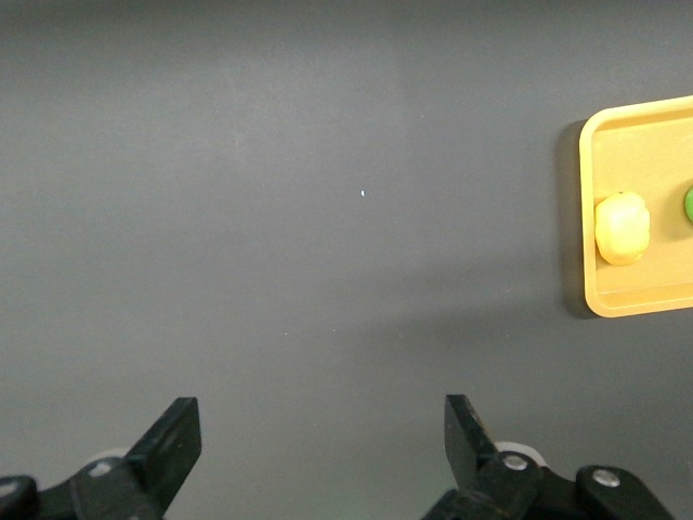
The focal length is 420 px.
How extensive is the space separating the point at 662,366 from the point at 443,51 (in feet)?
1.724

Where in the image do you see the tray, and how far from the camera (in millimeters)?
(606, 298), 553 millimeters

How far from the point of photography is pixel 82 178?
549 mm

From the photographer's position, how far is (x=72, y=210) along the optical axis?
0.558 metres

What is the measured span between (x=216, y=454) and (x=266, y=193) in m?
0.396

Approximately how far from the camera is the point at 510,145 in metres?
0.532

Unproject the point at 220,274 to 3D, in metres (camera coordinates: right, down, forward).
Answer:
(-0.176, 0.014, 0.572)

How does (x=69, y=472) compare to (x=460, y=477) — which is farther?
(x=69, y=472)

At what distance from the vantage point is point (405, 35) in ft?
1.671

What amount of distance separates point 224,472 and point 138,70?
1.883 ft

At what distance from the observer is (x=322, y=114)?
0.529 meters

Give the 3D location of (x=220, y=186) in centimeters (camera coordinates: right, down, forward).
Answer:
(-17.0, -10.2, 54.9)

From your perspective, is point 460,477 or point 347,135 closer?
point 460,477

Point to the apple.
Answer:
[689, 204]

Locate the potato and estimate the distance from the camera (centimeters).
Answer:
(620, 228), 49.7 centimeters

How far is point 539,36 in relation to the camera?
50.7 centimetres

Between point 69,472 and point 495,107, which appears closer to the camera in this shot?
point 495,107

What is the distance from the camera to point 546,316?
0.575m

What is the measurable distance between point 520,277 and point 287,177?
33.8 centimetres

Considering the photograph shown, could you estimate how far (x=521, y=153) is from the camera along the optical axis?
1.752 ft
